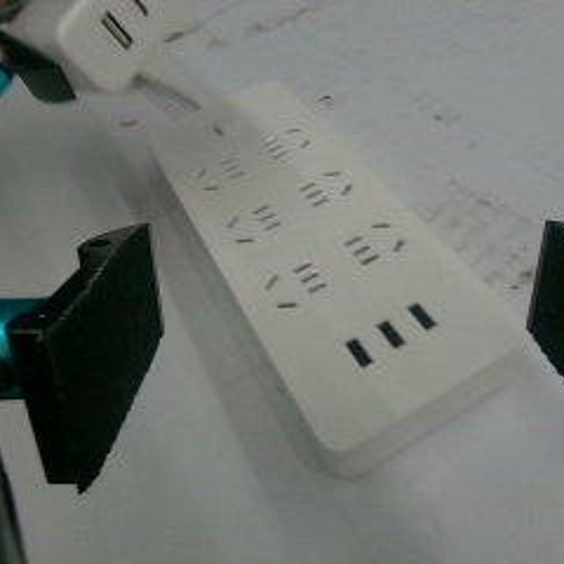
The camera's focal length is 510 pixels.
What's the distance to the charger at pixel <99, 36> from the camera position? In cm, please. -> Approximately 19.8 centimeters.
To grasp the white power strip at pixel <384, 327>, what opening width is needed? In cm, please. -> 8.3 centimeters
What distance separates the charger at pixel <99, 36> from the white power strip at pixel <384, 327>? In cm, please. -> Estimated: 15.7 centimeters.
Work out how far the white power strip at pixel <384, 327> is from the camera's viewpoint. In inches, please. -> Close to 7.6 inches.
